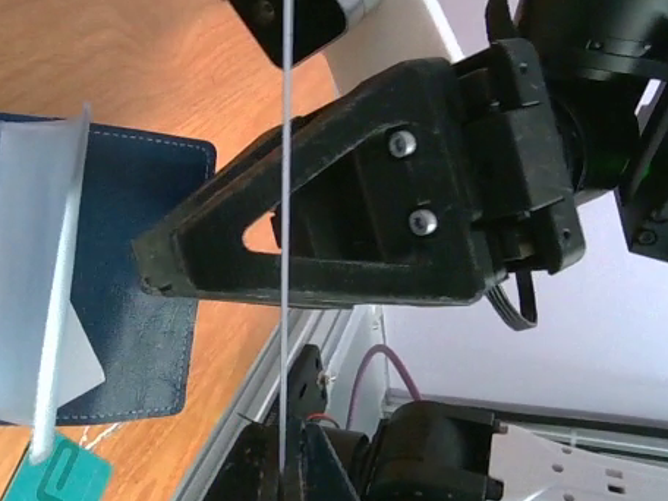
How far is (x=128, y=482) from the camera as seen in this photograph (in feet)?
0.861

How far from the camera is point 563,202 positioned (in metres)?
0.160

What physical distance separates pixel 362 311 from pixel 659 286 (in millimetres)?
293

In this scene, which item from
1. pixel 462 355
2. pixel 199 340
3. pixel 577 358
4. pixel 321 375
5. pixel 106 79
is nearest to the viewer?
pixel 106 79

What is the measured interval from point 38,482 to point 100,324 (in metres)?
0.076

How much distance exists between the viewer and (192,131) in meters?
0.304

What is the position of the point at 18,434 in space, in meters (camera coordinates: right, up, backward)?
(-0.116, -0.068, -0.200)

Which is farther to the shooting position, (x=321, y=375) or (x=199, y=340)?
(x=321, y=375)

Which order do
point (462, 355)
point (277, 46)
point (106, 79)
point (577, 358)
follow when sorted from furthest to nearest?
point (462, 355) → point (577, 358) → point (106, 79) → point (277, 46)

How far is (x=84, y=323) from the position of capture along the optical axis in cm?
18.4

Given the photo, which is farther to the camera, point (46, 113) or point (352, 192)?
point (46, 113)

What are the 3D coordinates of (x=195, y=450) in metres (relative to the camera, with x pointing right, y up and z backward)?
(-0.079, -0.114, -0.321)

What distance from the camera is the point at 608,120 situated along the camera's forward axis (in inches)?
8.61

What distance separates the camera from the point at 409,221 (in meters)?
0.156

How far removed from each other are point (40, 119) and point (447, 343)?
591 mm

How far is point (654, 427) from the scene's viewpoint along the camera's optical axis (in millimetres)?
677

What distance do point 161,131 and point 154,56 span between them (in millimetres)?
36

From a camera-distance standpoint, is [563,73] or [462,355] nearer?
[563,73]

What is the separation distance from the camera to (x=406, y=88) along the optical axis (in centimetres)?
14.9

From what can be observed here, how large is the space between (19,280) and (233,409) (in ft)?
0.725

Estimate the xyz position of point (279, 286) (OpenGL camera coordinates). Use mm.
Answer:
(-13, -9, -136)

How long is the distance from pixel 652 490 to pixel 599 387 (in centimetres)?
36.9

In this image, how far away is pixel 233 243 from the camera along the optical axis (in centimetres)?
13.2
